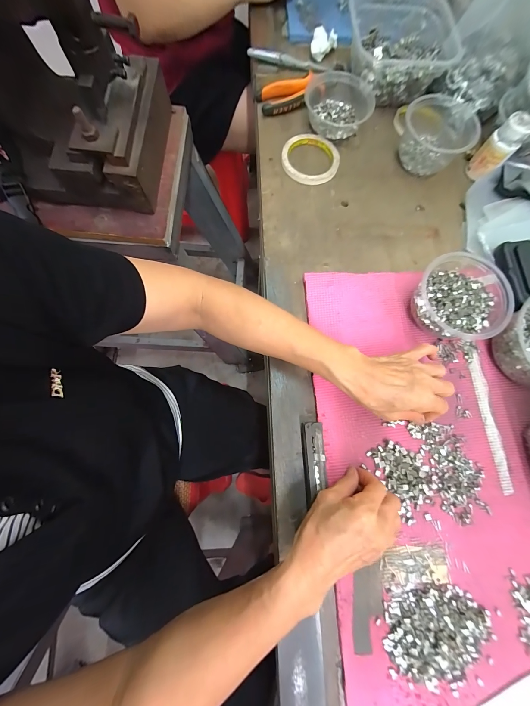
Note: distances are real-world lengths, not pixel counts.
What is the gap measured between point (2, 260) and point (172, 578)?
511mm

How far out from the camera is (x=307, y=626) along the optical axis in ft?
0.972

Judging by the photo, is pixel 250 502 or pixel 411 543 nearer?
pixel 411 543

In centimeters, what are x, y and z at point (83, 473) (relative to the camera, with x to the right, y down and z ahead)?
(-16.5, 11.0, 23.8)

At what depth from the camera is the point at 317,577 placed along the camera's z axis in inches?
9.28

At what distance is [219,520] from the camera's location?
936 millimetres

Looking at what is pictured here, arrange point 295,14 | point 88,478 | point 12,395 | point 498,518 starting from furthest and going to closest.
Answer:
point 295,14 → point 498,518 → point 88,478 → point 12,395

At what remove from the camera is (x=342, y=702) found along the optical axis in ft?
0.929

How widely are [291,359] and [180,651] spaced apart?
0.294 m

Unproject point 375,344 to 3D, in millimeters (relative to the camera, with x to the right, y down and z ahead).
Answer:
(159, -13, 376)

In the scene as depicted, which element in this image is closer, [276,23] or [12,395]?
[12,395]

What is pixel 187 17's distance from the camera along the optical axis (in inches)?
20.14

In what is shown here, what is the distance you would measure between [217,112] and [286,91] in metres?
0.384

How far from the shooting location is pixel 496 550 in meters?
0.315

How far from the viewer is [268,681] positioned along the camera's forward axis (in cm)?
42.8

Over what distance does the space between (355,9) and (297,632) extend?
0.935 meters

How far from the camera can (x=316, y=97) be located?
1.504 feet

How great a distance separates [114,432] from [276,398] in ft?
0.641

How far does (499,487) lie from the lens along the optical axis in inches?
13.04

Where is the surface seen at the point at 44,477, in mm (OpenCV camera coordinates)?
(-165, 94, 196)

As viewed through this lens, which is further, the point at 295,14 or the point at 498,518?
the point at 295,14

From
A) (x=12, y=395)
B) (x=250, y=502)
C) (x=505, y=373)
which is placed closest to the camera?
(x=12, y=395)

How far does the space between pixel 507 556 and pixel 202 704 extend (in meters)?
0.362
